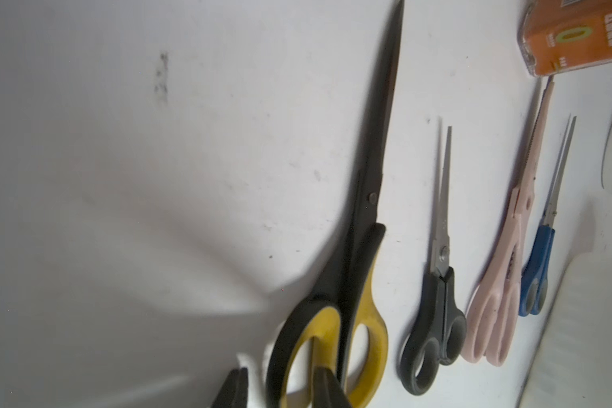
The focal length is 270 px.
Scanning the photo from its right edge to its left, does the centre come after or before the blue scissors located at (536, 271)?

After

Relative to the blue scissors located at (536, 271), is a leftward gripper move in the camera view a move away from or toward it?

Away from

